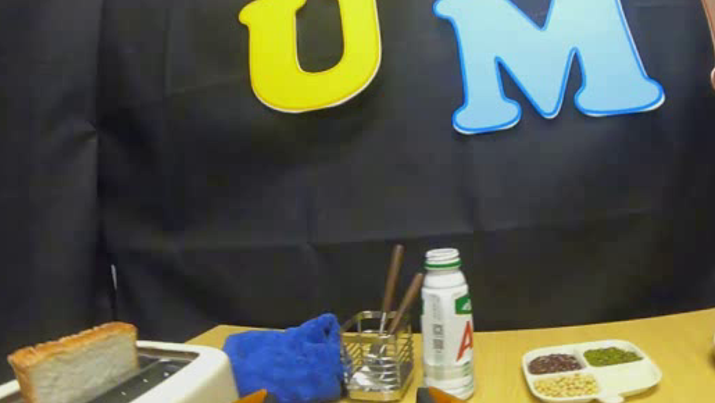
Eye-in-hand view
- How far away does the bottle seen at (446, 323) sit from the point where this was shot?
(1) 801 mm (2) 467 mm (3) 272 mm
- (2) 467 mm
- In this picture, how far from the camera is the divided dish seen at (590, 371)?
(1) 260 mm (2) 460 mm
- (2) 460 mm
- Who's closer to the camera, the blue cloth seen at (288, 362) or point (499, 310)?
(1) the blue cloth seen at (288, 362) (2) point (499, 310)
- (1) the blue cloth seen at (288, 362)
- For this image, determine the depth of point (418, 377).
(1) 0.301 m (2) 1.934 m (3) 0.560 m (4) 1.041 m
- (3) 0.560 m
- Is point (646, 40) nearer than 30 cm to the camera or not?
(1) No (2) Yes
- (1) No
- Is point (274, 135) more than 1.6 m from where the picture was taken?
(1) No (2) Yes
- (1) No
